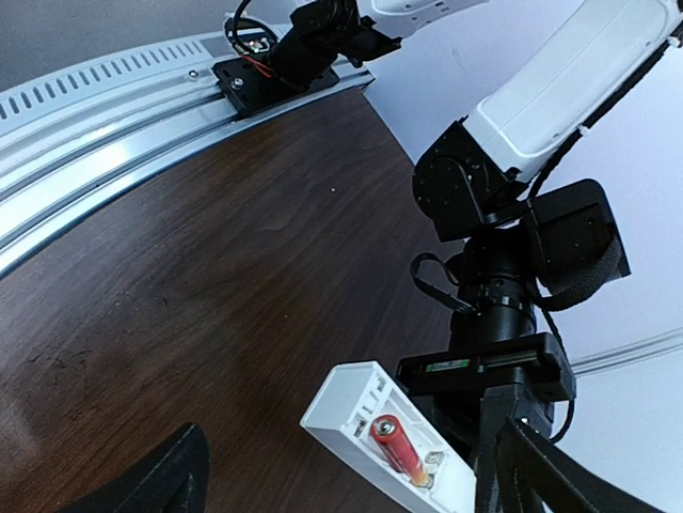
Measured against the claw, the red-orange battery @ (387, 432) lies right.
The red-orange battery @ (387, 432) sits 10.5 cm from the camera.
